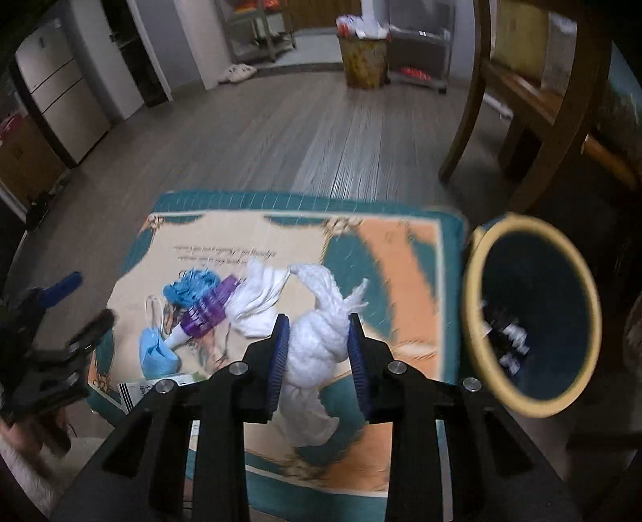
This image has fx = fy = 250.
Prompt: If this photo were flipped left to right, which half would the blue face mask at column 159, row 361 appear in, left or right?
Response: right

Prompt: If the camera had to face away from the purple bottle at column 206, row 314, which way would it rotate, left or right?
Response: right

